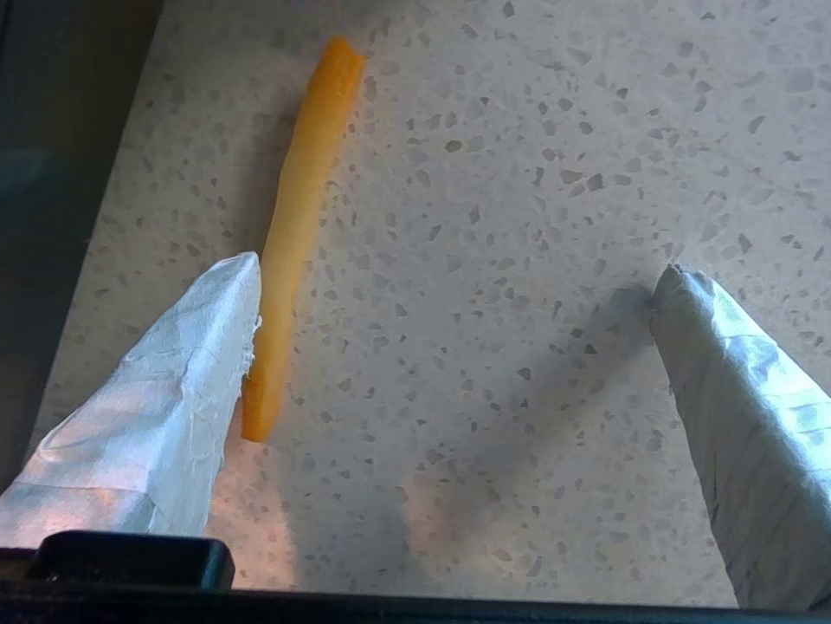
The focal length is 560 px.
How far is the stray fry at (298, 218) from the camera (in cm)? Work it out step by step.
True size ≈ 9.9 cm
Edge pixels: (244, 437), (343, 37)
Size in pixels = √((343 - 244)² + (437 - 37)²) = 412 px
Distance from the camera = focal length · true size / size in pixels = 560 · 9.9 / 412 = 13.5 cm
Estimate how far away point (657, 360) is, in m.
0.13
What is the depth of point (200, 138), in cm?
12.9
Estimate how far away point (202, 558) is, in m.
0.06
